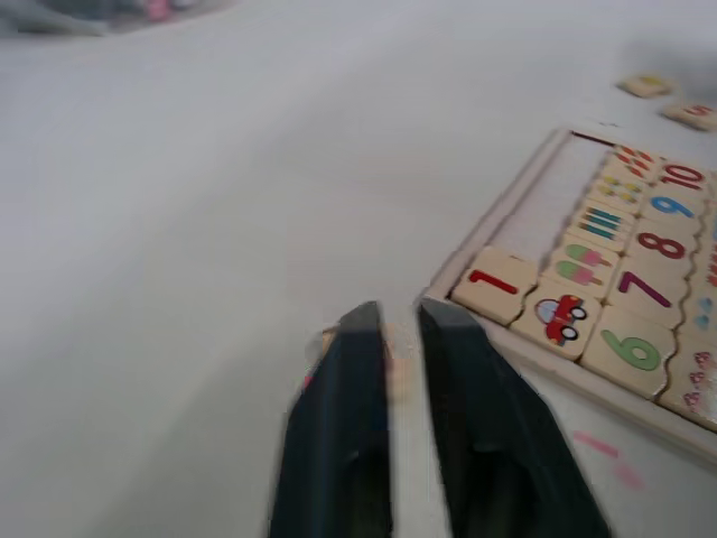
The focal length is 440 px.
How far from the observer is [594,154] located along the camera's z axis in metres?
0.28

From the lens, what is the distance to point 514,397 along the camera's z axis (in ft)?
0.22

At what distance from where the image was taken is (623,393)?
15.6 centimetres

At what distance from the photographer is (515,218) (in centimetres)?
22.7

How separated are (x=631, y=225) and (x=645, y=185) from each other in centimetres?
4.4

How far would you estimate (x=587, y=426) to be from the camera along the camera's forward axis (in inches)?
5.90

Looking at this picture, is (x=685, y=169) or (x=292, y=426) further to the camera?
(x=685, y=169)

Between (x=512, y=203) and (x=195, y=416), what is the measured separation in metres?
0.18

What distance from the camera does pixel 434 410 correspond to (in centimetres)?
8.4

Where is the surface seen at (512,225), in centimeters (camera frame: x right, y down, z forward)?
(7.7, -2.2, 22.3)

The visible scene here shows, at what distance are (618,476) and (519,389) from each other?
0.10 m

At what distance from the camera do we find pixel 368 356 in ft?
0.24

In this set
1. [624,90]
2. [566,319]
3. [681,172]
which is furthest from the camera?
[624,90]

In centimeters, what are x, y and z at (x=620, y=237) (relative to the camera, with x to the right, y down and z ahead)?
(12.8, -1.6, 21.5)

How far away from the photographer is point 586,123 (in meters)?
0.31

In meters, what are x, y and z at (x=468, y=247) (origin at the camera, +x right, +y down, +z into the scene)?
(0.052, -0.011, 0.211)

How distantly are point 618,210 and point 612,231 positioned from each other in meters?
0.02

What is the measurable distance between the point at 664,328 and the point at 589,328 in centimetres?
3.1

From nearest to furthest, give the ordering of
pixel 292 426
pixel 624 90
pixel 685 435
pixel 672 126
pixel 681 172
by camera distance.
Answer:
pixel 292 426 → pixel 685 435 → pixel 681 172 → pixel 672 126 → pixel 624 90

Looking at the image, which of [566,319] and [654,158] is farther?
[654,158]

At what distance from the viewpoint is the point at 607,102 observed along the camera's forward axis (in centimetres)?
33.1

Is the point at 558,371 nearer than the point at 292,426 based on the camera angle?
No

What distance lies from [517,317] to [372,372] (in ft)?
0.42
